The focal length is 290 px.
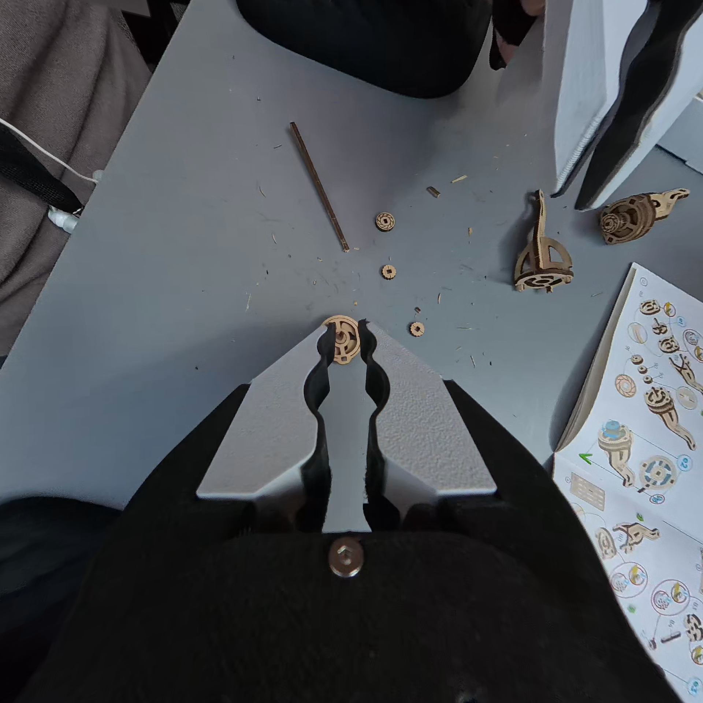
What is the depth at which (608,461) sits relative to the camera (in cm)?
18.4

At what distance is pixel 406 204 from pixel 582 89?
12.2cm

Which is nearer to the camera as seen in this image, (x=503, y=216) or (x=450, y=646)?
(x=450, y=646)

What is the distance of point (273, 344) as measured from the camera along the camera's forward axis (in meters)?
0.18

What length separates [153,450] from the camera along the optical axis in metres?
0.17

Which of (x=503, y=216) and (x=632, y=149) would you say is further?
(x=503, y=216)

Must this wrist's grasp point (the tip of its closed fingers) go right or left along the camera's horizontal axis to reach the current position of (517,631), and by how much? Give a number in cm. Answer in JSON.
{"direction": "right", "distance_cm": 2.5}

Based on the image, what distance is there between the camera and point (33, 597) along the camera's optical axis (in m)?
0.14

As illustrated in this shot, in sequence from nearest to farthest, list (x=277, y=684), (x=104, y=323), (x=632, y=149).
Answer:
(x=277, y=684) < (x=632, y=149) < (x=104, y=323)

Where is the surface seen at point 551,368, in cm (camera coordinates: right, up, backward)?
(13.6, -1.2, -20.0)

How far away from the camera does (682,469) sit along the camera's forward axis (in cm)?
18.2

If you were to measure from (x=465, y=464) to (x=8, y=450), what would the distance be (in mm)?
236

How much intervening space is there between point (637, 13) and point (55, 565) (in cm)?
30.6

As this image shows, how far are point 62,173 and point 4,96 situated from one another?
0.04m

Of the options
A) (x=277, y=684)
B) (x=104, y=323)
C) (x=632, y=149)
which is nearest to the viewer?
(x=277, y=684)

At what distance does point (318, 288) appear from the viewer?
19.3 cm

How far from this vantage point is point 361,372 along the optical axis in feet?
0.61

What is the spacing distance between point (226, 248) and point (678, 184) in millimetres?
345

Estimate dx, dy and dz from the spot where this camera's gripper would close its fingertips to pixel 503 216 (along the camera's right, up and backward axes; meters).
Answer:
(0.111, 0.085, -0.060)

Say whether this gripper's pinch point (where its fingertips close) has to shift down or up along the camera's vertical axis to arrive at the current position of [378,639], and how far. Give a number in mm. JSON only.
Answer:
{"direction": "down", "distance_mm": 54}

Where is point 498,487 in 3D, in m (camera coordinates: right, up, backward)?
(0.032, -0.030, -0.065)

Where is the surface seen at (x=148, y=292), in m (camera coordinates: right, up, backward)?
(-0.125, 0.037, -0.182)

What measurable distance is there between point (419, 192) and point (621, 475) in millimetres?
228

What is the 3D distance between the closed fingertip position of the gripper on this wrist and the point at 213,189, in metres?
0.14

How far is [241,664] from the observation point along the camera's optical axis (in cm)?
4.0

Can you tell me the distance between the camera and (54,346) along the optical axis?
17.2 cm

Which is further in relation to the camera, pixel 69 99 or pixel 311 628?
pixel 69 99
